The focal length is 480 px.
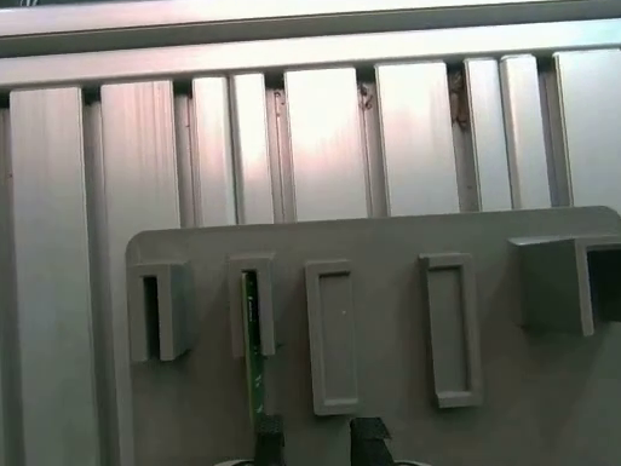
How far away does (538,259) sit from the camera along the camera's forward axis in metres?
0.183

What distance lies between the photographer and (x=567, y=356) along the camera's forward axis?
19.6cm

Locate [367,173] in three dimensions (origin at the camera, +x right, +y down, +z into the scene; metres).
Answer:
(0.024, -0.025, 0.209)

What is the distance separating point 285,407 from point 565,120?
0.171 meters

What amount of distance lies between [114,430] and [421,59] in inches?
8.08

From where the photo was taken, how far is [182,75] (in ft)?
0.678

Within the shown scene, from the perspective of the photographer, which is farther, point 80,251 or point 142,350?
point 80,251

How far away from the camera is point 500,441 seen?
191 mm

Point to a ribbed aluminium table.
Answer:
(23, 257)

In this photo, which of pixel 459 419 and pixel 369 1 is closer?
pixel 459 419

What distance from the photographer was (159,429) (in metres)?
0.185

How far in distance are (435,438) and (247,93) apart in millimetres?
162

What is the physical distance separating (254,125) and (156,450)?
14.0cm

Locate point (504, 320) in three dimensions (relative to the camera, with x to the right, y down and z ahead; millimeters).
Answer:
(78, 35, 196)

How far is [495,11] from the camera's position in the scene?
0.217 metres

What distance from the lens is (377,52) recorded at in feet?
0.694

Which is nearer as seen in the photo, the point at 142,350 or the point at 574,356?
the point at 142,350

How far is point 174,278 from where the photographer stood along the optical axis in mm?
176

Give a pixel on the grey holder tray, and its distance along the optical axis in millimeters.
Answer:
(506, 377), 194 millimeters
